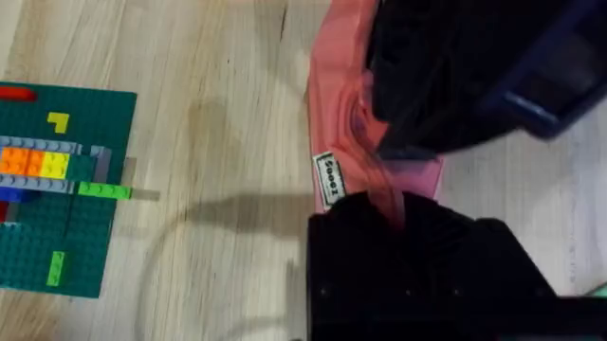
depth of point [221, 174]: 268 mm
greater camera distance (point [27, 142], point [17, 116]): Point [17, 116]
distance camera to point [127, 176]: 271 mm
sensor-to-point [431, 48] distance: 114 mm
